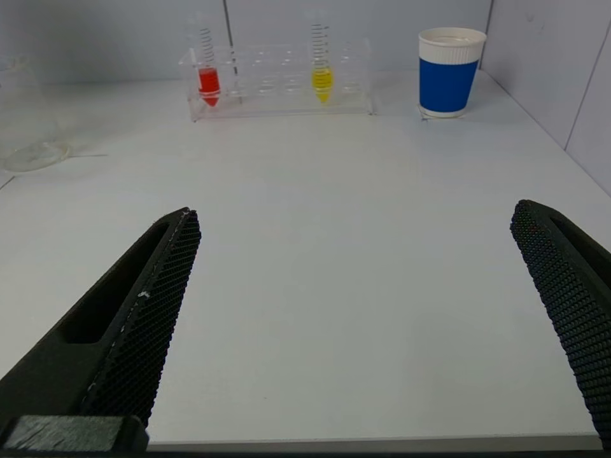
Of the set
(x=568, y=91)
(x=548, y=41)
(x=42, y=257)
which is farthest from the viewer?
(x=548, y=41)

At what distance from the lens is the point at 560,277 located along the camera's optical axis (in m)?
0.095

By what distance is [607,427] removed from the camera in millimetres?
78

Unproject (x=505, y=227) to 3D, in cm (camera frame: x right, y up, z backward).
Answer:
(16.6, 0.1, -33.6)

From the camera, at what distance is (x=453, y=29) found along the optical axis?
1.662 feet

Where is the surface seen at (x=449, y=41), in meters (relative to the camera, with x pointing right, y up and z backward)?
(0.180, 0.233, -0.509)

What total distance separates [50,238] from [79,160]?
14.9cm

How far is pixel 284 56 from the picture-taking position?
669 mm

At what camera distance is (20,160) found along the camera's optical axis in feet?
1.513

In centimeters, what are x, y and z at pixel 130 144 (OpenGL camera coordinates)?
(-21.0, 10.2, -50.7)

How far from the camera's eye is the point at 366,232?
34.4 centimetres

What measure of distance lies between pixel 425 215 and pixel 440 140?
5.92 inches

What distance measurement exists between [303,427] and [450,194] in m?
0.253

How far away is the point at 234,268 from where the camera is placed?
0.320 meters

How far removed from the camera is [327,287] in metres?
0.297

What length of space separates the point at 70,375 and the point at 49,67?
30.99 inches

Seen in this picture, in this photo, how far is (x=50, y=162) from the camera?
18.71 inches

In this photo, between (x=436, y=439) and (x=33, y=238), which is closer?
(x=436, y=439)

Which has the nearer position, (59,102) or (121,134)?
(121,134)

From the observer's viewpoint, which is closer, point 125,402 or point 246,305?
point 125,402

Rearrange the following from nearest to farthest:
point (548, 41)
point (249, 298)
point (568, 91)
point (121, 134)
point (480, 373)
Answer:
1. point (480, 373)
2. point (249, 298)
3. point (568, 91)
4. point (548, 41)
5. point (121, 134)

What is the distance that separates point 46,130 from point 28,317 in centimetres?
25.9

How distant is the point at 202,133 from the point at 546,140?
1.319 feet
